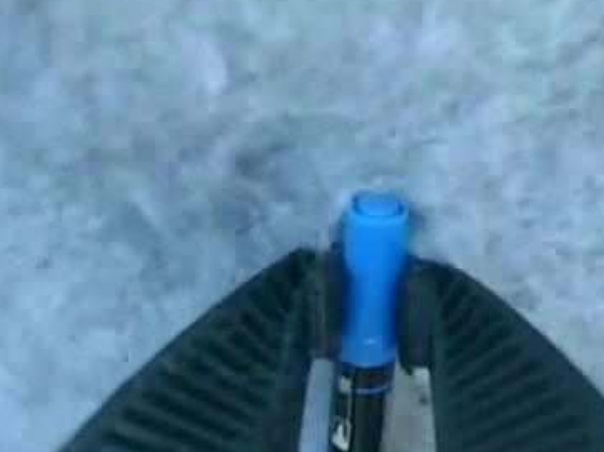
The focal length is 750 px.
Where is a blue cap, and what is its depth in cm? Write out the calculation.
Position in the image: (374, 237)
Edges: (373, 192), (373, 366)
Size in the image = 366 - 192 = 174 px
Real size ≈ 2.7 cm
Depth = focal length · real size / size in the image = 750 · 2.7 / 174 = 11.6 cm
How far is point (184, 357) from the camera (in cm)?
9.6
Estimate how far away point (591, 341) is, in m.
0.13
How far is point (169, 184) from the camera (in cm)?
12.0
